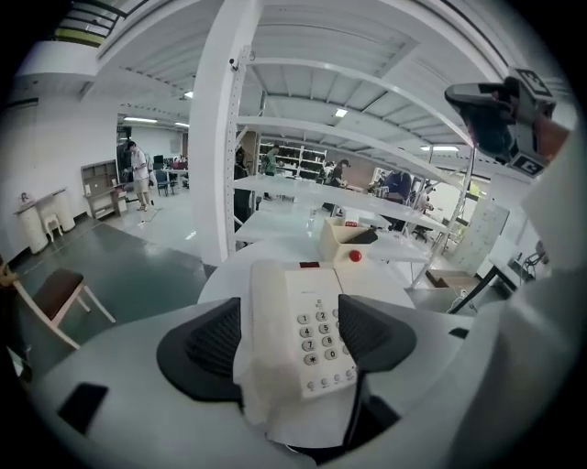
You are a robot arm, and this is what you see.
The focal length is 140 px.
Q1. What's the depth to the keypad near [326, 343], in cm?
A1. 15.8 cm

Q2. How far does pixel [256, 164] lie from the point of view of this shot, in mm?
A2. 1316 mm

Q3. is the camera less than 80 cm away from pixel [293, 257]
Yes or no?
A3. Yes

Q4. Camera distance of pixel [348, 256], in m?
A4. 0.339 m

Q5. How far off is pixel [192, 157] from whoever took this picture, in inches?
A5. 27.6 in

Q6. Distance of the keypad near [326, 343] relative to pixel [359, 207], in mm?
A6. 904 mm

